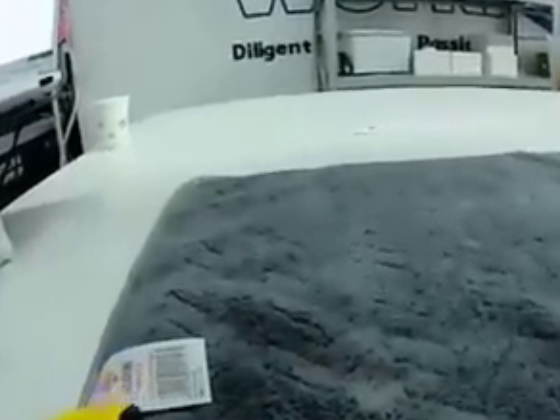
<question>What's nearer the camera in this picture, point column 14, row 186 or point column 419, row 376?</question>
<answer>Point column 419, row 376</answer>
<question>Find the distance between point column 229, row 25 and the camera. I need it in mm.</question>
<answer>Around 2547 mm</answer>
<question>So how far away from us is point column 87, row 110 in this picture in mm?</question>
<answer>Around 2575 mm</answer>
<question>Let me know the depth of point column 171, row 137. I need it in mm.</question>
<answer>Around 671 mm</answer>
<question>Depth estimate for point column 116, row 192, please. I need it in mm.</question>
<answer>Around 394 mm</answer>
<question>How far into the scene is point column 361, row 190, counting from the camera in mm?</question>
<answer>Around 301 mm</answer>
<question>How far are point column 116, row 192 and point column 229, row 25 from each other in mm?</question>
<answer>Around 2483 mm</answer>
